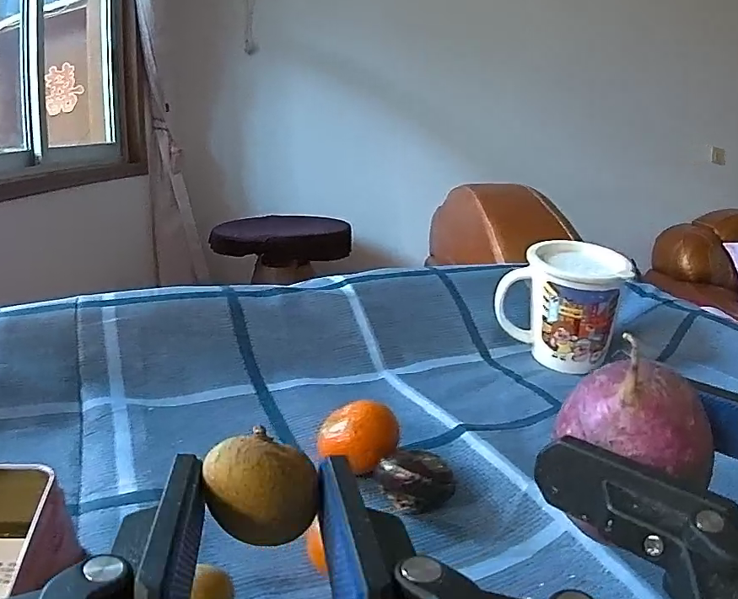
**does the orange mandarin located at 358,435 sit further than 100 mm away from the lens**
yes

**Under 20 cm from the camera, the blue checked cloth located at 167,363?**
no

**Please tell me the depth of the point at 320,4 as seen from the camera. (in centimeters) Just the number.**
229

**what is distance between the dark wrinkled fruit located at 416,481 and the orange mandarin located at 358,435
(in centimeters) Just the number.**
4

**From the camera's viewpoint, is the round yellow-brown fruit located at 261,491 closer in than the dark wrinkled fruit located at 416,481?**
yes

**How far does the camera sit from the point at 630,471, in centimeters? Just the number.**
10

